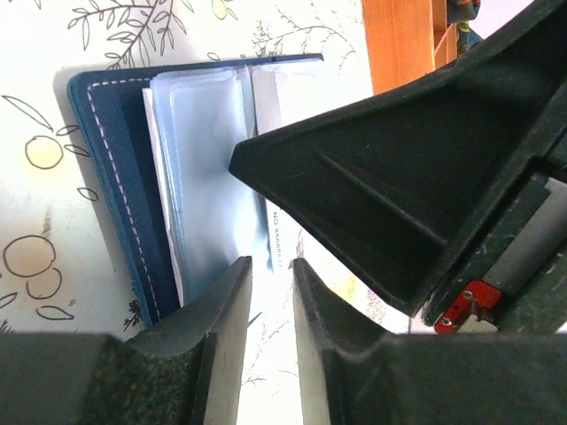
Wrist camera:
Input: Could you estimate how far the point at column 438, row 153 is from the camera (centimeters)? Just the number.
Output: 10.1
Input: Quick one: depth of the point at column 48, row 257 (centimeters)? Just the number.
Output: 8.9
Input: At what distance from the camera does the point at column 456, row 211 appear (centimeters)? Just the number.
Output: 10.3
